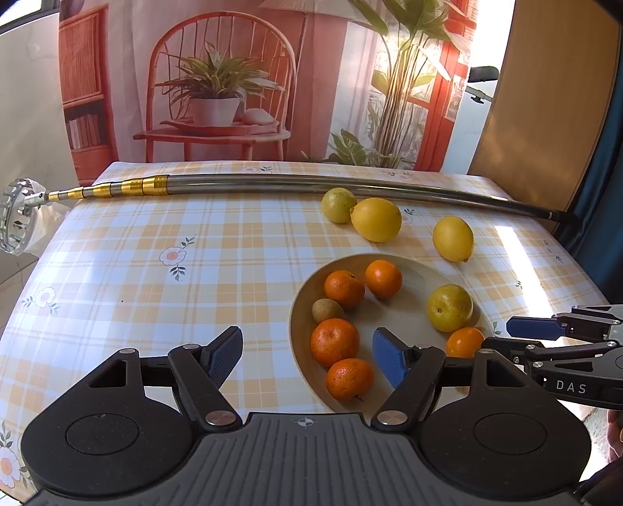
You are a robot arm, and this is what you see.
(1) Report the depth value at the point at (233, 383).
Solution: about 20.9 cm
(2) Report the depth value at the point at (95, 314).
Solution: about 22.9 cm
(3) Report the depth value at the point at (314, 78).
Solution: about 66.2 cm
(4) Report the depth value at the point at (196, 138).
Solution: about 74.2 cm
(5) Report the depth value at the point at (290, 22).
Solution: about 54.3 cm
